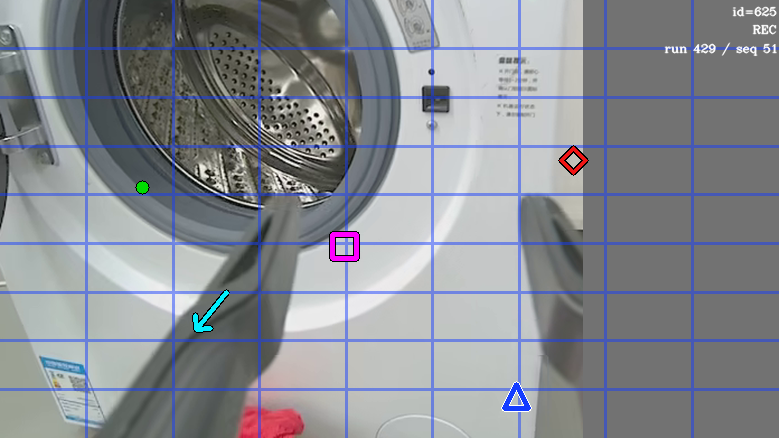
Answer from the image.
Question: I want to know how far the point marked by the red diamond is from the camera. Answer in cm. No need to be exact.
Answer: Relative to the camera, the point marked by the red diamond sits at a depth of 96cm.

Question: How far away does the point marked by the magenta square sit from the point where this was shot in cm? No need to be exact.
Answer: The camera is separated from the point marked by the magenta square by 54cm.

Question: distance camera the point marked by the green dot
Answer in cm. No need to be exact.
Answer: In camera coordinates, the point marked by the green dot has a depth of 61cm.

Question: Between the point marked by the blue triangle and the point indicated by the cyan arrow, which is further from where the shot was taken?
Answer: Between the point indicated by the cyan arrow and the point marked by the blue triangle, the more distant from the lens is the point marked by the blue triangle.

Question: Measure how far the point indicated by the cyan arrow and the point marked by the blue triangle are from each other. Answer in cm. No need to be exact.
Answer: distance from the point indicated by the cyan arrow to the point marked by the blue triangle is roughly 53cm

